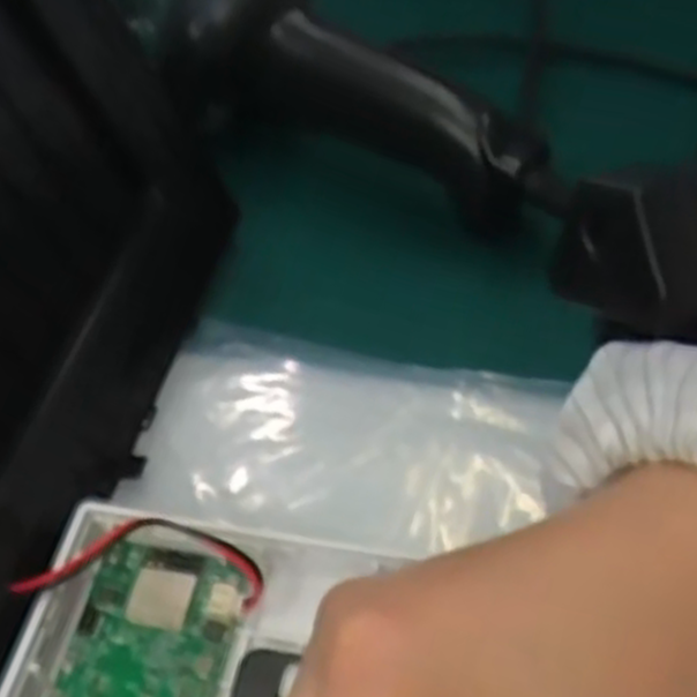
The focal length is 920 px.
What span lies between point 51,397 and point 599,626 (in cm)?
16.2

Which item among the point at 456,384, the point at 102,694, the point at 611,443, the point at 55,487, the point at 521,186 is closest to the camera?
the point at 611,443

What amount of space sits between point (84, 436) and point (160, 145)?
10.5 cm

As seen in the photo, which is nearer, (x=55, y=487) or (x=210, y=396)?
(x=55, y=487)

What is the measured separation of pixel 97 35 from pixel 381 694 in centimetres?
22.8

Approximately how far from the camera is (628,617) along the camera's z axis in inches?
6.36

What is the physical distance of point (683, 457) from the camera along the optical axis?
7.30 inches

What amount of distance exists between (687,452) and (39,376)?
167mm

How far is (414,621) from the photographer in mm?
162

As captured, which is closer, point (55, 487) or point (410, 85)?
point (55, 487)

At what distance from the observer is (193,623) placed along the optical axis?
9.16 inches

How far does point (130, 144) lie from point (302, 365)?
9.1cm

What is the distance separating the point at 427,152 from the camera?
348 millimetres

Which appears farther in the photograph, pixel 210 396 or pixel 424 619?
pixel 210 396

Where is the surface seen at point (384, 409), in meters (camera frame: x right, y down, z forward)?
(0.011, 0.019, 0.290)

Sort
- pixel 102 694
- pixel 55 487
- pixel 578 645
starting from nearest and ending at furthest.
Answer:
1. pixel 578 645
2. pixel 102 694
3. pixel 55 487

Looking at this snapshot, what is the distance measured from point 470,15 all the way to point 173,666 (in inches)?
13.70

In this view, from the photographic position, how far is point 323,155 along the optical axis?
14.91 inches

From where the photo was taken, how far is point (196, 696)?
22.2cm

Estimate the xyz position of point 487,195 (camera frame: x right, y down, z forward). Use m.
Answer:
(0.051, -0.056, 0.341)

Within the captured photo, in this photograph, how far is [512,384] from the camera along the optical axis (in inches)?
11.57

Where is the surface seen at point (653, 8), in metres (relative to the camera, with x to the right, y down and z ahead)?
(0.155, -0.173, 0.479)

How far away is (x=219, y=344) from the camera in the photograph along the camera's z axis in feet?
1.024
